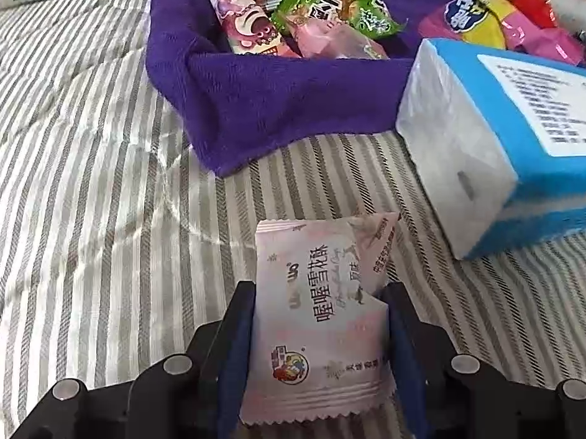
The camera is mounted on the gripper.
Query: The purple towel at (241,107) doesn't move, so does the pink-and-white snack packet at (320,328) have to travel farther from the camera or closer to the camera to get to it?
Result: farther
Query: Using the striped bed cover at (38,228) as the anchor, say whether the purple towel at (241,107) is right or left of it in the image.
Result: right
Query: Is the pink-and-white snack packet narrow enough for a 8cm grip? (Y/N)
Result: Y
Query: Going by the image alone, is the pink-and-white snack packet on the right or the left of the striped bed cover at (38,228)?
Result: right
